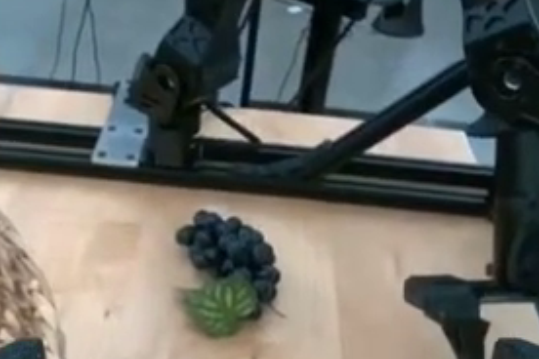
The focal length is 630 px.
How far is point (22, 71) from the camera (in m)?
2.625
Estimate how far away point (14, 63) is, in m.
2.663
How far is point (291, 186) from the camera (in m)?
0.677
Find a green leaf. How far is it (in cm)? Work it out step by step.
Location: (221, 303)
Opposite edges: (189, 316), (256, 300)
Size in pixels = sqrt((256 - 189)^2 + (316 - 300)^2) = 69 px
Physical size ≈ 5.7 cm
Distance from the camera = focal length * physical size / size in pixels = 630 * 5.7 / 69 = 52.0 cm
